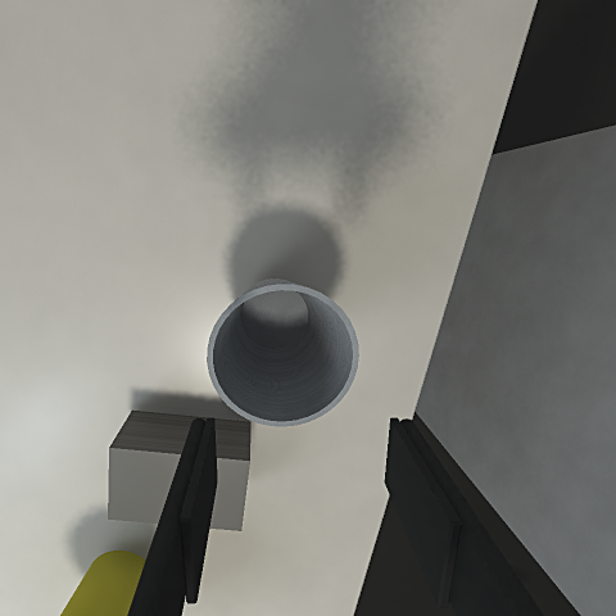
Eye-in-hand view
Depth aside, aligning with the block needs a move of 7.9 centimeters left and 8.8 centimeters down.
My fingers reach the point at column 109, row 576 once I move 12.8 centimeters left, 20.3 centimeters down and 12.1 centimeters forward.
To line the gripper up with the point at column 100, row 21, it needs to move 10.8 centimeters left.
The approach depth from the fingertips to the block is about 10.5 centimeters.
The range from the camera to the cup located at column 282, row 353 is 25.8 centimeters.
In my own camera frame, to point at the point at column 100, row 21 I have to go up.
